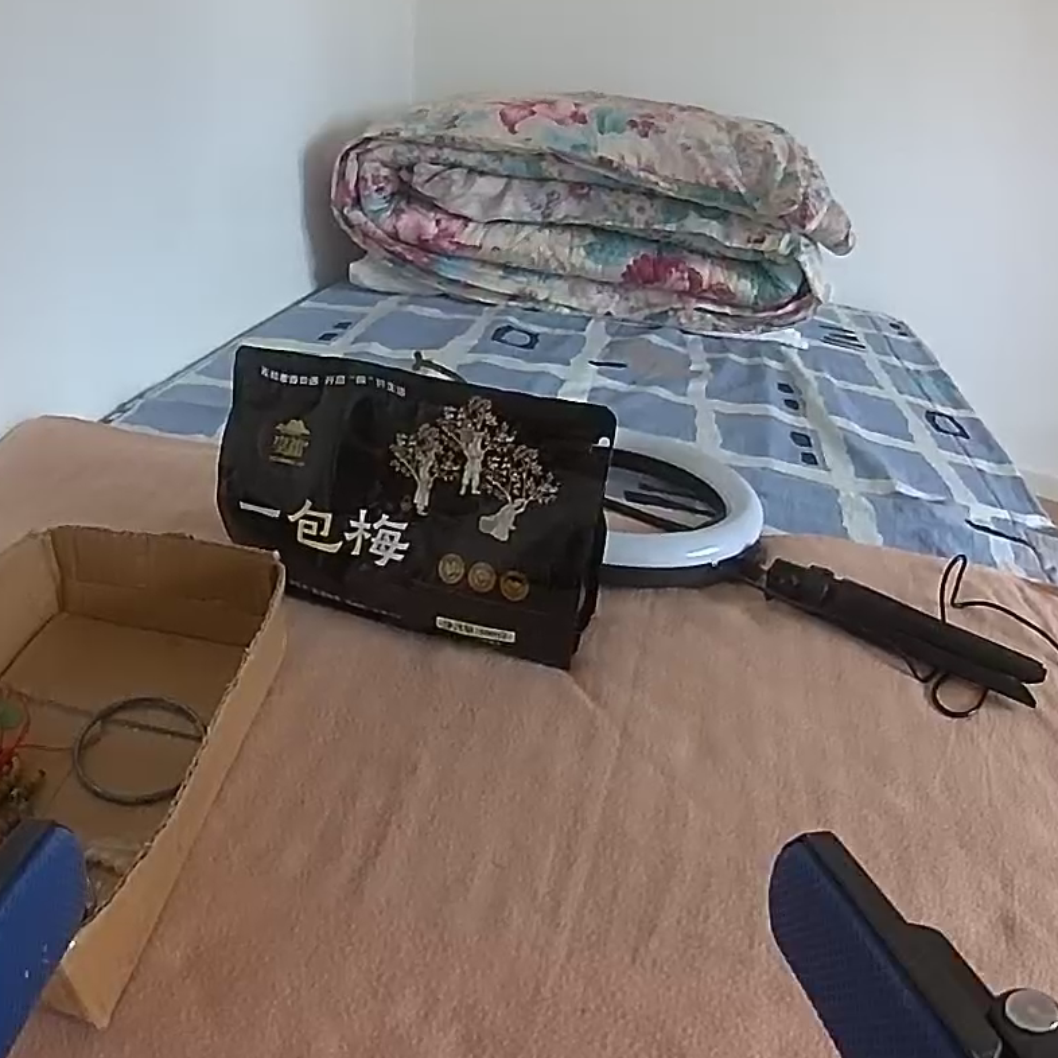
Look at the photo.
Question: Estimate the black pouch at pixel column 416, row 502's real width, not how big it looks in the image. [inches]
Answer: 5.7 inches

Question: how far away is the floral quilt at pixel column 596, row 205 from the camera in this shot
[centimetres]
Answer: 104.9 centimetres

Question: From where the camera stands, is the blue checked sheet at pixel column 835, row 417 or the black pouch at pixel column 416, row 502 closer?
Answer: The black pouch

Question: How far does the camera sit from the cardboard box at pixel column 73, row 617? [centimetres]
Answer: 48.5 centimetres

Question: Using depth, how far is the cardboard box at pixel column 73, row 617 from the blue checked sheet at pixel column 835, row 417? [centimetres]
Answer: 81.5 centimetres

